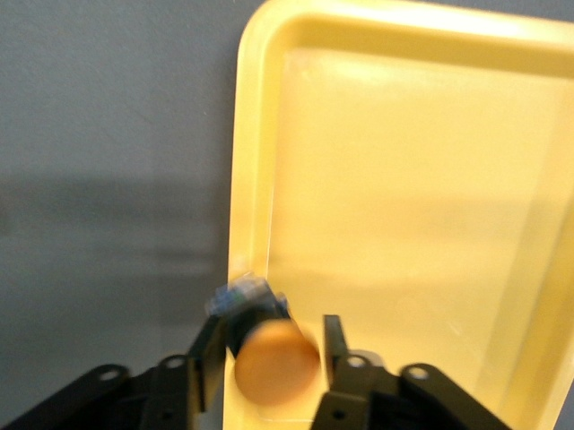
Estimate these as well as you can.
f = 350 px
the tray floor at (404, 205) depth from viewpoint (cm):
24.2
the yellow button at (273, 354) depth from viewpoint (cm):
14.6
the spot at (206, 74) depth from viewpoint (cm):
21.1
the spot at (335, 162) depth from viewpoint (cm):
23.0
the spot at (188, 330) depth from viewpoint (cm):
26.0
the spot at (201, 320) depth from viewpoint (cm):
25.8
